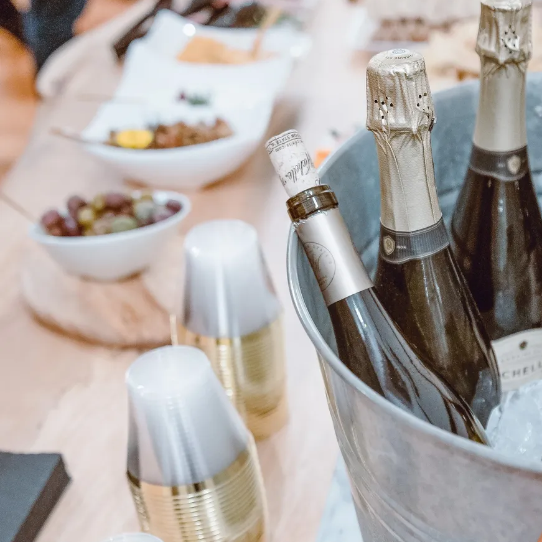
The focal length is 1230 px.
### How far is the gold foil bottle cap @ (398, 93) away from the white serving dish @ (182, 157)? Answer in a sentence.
I get 57.1 centimetres.

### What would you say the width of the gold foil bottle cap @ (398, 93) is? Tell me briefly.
About 4.3 centimetres across.

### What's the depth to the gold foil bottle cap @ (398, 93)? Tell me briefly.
Approximately 65.0 centimetres.

